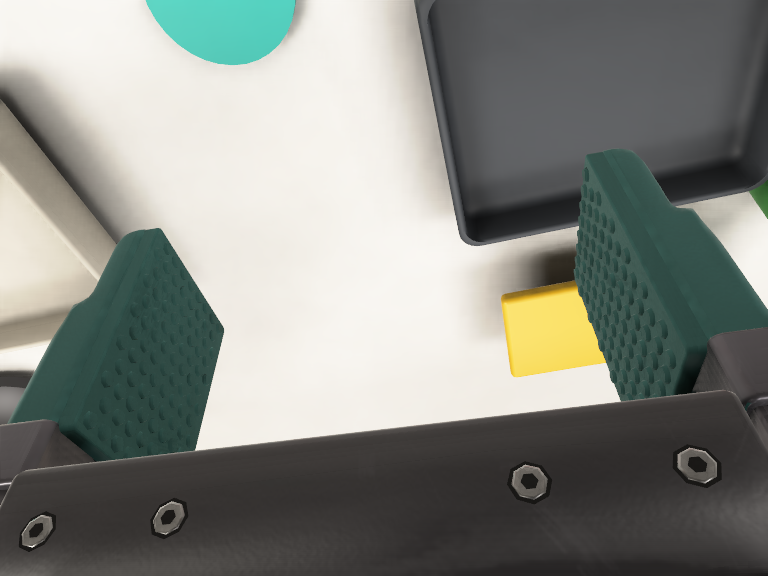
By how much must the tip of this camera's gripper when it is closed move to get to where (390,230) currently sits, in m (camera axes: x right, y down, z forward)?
(0.005, -0.023, 0.160)

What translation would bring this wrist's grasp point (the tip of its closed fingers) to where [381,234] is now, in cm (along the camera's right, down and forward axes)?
(0.0, -2.1, 16.1)

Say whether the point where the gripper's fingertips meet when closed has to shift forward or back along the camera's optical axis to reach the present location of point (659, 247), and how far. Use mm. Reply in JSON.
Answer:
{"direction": "back", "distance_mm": 42}

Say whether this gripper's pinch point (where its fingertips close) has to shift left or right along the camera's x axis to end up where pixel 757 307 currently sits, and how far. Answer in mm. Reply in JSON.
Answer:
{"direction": "right", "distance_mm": 55}

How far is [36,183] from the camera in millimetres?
234

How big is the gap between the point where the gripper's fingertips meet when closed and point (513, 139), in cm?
14.2

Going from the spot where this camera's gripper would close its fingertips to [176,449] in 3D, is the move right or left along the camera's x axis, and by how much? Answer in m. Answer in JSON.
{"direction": "left", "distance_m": 0.043}

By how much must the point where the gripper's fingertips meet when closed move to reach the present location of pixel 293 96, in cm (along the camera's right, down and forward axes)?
(-3.9, -7.6, 10.5)

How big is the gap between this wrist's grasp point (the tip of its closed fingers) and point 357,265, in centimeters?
17.8

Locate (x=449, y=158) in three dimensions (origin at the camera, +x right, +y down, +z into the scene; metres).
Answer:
(0.028, -0.055, 0.226)

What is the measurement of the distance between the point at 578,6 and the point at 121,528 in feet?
0.732

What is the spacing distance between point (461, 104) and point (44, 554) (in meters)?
0.215

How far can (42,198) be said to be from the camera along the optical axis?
23.6 cm

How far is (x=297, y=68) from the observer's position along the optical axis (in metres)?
0.227

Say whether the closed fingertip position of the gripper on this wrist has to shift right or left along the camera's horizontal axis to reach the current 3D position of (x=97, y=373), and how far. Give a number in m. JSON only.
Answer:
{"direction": "left", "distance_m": 0.050}

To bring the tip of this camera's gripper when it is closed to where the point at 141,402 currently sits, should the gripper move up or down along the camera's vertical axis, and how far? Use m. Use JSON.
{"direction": "down", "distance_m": 0.031}

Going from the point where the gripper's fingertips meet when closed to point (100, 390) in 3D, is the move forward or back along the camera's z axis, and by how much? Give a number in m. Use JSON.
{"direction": "back", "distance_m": 0.036}

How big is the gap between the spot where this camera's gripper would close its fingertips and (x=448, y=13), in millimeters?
125

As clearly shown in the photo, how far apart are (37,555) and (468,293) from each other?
28.0 cm

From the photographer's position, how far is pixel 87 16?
8.28 inches
